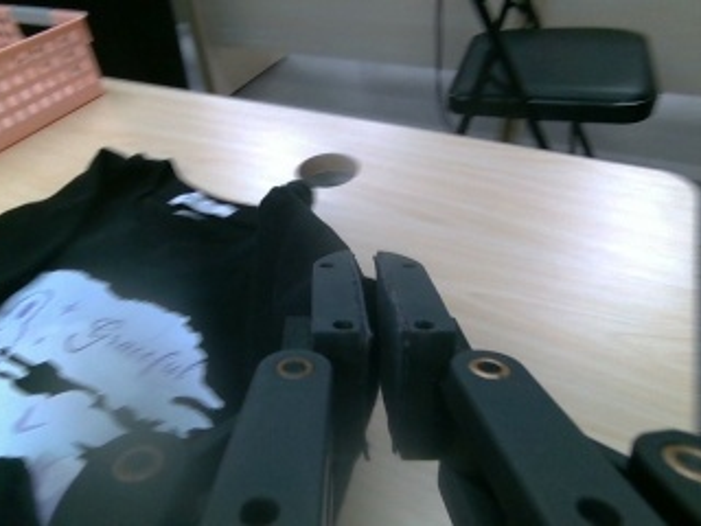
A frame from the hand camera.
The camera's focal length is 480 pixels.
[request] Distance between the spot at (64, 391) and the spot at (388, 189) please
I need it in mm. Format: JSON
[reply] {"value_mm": 244}
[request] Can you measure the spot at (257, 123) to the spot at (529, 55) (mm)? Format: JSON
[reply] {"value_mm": 830}
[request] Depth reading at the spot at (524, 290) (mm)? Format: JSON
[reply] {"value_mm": 276}
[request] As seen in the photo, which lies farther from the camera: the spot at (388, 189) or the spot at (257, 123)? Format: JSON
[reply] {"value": "spot at (257, 123)"}
